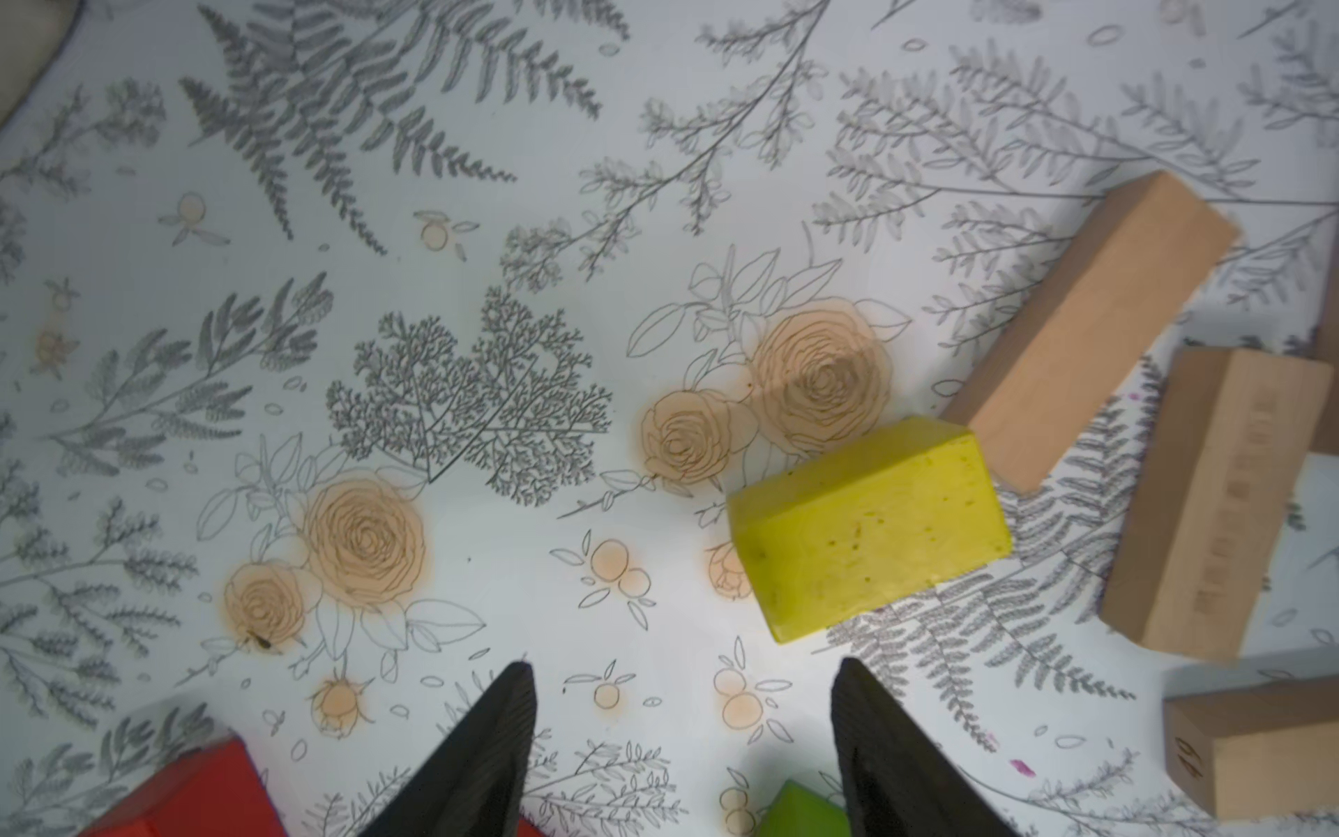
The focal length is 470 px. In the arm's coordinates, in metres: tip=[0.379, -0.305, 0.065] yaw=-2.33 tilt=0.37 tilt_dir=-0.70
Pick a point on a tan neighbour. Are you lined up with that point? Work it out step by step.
Tan neighbour: at (1086, 325)
Where the gripper would land: (680, 575)
Offset right in the image: about 0.100 m
Offset up in the image: about 0.069 m
Image right, in the arm's axes = (cos(yaw), sin(yaw)) = (cos(-2.33), sin(-2.33)) = (-0.688, -0.725)
Image up, in the arm's axes = (-sin(yaw), cos(yaw)) = (0.725, -0.688)
Move = offset right * image right + offset up * image up = 0.100 * (-0.688, -0.725) + 0.069 * (0.725, -0.688) = (-0.019, -0.120) m
New position = tip + move = (0.379, -0.305) + (-0.019, -0.120) = (0.360, -0.425) m
Distance to move = sqrt((-0.019)^2 + (-0.120)^2) = 0.121 m
Lined up (within 0.02 m)? 0.121 >= 0.02, so no
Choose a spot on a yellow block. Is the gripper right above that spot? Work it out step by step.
Yellow block: at (866, 525)
Where the gripper would land: (680, 575)
Offset right in the image: about 0.044 m
Offset up in the image: about 0.025 m
Image right, in the arm's axes = (cos(yaw), sin(yaw)) = (cos(-2.33), sin(-2.33)) = (-0.688, -0.725)
Image up, in the arm's axes = (-sin(yaw), cos(yaw)) = (0.725, -0.688)
Move = offset right * image right + offset up * image up = 0.044 * (-0.688, -0.725) + 0.025 * (0.725, -0.688) = (-0.012, -0.049) m
New position = tip + move = (0.379, -0.305) + (-0.012, -0.049) = (0.367, -0.354) m
Distance to move = sqrt((-0.012)^2 + (-0.049)^2) = 0.050 m
Lined up (within 0.02 m)? 0.050 >= 0.02, so no
